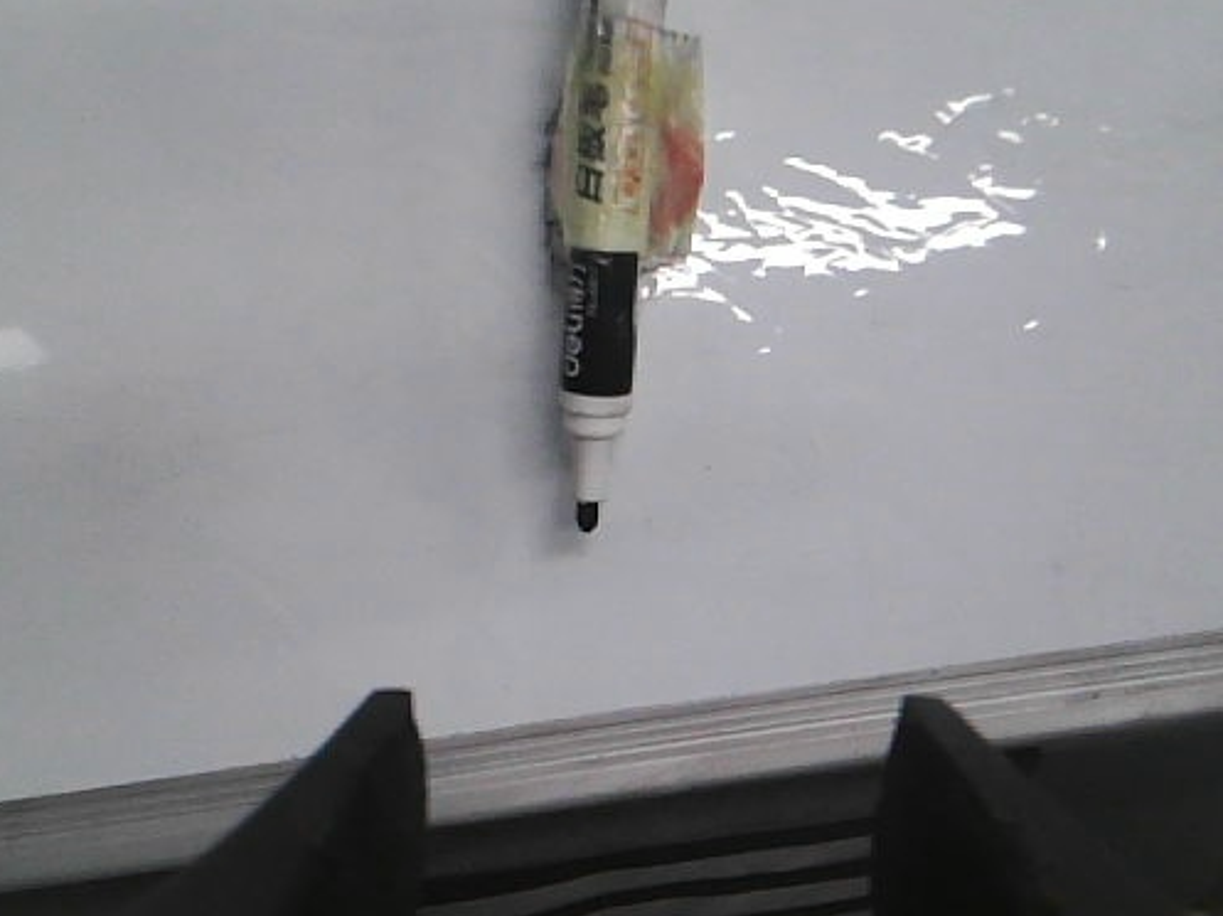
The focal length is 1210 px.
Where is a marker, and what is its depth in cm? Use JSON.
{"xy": [606, 185], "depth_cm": 21.9}
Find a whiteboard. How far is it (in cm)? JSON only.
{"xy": [1037, 353], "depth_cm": 25.8}
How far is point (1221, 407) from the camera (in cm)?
26.5
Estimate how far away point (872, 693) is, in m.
0.271
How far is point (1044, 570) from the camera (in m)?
0.269
